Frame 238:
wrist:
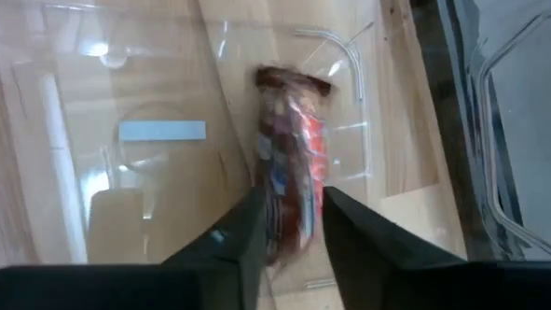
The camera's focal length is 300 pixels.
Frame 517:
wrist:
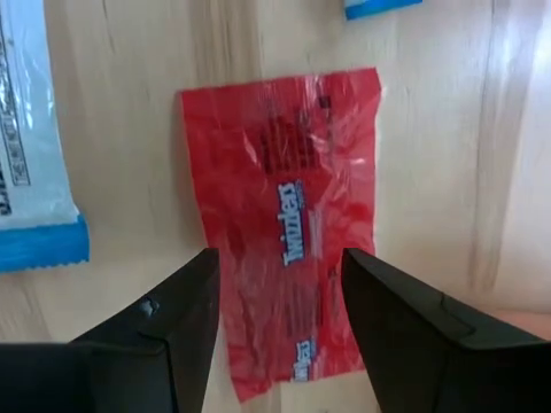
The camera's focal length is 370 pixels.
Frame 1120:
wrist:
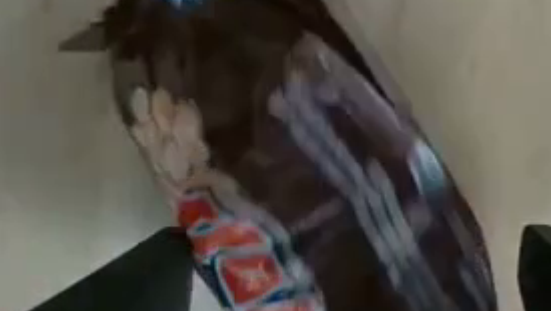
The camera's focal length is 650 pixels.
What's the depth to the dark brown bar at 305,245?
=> 9.4 centimetres.
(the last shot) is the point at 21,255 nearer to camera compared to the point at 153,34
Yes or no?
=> No
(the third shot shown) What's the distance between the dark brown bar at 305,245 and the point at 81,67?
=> About 4.5 centimetres.
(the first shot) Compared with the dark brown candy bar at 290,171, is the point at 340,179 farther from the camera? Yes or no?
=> Yes
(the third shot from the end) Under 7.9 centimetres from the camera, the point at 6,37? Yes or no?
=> No
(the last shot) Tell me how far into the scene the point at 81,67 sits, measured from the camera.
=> Estimated at 10.4 centimetres.
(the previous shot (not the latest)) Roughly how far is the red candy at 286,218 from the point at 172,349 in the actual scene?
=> 6.4 centimetres or so.
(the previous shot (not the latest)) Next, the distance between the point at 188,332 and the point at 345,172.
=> Roughly 7.4 centimetres in a straight line.
